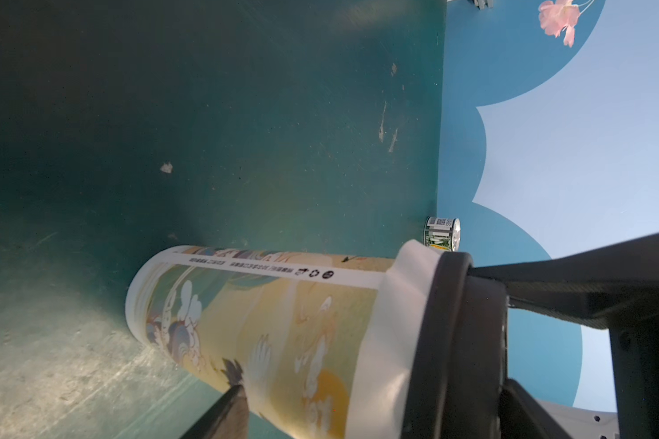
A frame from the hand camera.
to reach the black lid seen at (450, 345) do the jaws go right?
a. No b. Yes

b

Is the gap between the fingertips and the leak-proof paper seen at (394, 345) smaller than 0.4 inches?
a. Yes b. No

b

